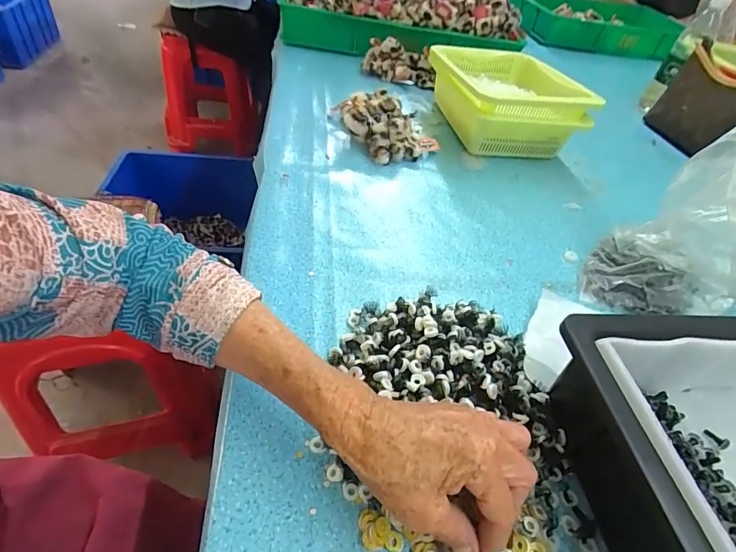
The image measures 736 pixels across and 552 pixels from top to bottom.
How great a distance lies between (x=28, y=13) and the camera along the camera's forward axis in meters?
1.854

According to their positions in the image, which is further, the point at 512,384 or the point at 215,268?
the point at 512,384

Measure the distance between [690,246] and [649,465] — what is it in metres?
0.239

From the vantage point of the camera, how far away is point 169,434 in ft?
2.960

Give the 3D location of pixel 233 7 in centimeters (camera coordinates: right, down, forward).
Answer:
(-45.3, -90.5, 137.0)

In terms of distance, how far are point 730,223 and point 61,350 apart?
91.0 centimetres

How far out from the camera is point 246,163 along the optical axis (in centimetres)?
135.6

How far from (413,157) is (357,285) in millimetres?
275

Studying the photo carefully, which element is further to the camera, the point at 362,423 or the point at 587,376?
the point at 587,376

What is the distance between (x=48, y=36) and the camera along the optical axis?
6.421ft

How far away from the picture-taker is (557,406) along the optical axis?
34.7 centimetres

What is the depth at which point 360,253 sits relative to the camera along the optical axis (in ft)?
1.510

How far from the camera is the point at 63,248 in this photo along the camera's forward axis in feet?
0.770

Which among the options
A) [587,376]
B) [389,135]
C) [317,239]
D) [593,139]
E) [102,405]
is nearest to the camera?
[587,376]

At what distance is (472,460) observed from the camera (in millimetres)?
228

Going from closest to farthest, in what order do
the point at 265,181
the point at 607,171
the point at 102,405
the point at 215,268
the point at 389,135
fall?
1. the point at 215,268
2. the point at 265,181
3. the point at 389,135
4. the point at 607,171
5. the point at 102,405

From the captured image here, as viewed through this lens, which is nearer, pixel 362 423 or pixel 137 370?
pixel 362 423

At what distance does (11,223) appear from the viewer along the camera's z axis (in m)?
0.211

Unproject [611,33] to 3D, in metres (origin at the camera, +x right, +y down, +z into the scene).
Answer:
(0.663, -0.662, 1.111)

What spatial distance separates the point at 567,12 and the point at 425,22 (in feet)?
1.712

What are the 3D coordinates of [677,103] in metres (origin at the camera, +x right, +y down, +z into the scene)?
(0.577, -0.322, 0.760)

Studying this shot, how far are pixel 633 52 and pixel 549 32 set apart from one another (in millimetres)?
238

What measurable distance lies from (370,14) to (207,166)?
2.603ft
